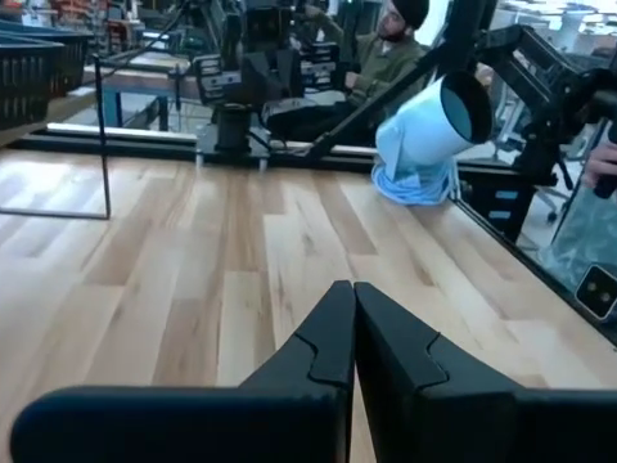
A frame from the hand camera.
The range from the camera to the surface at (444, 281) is 38.6 centimetres.
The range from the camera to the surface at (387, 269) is 39.3 centimetres.
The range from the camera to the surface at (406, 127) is 54.4 centimetres.
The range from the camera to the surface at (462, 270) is 40.5 centimetres.
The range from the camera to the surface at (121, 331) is 28.7 centimetres.
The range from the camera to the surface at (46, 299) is 30.5 centimetres.
